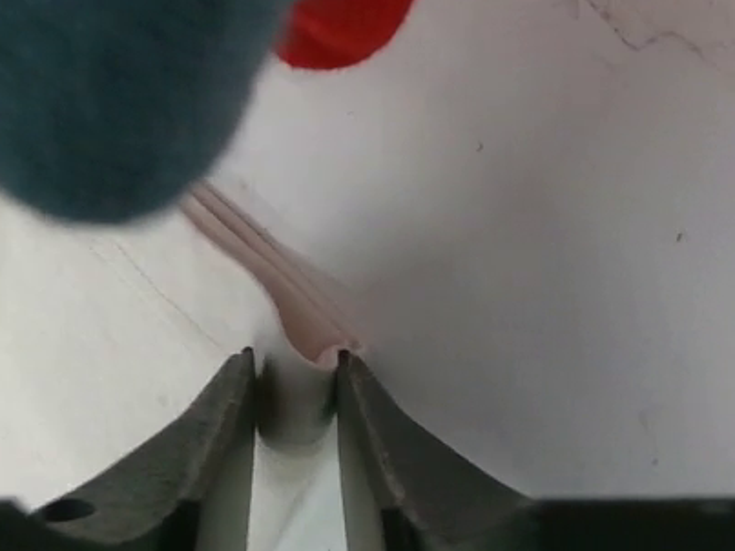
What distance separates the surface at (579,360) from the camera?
Estimated at 131 mm.

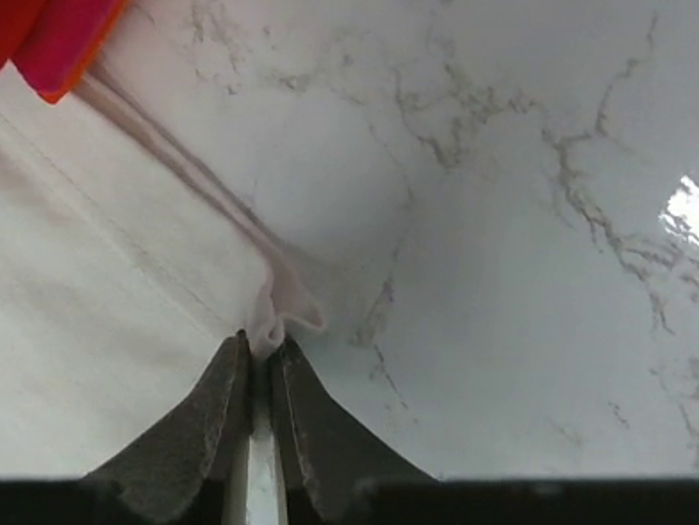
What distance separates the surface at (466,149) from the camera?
Estimated at 135 mm.

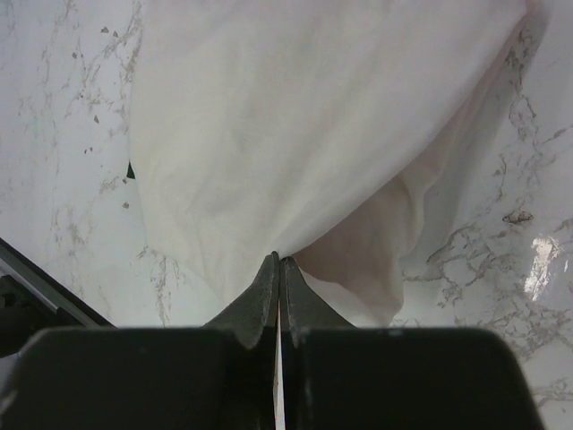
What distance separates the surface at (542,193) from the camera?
Estimated at 176 mm.

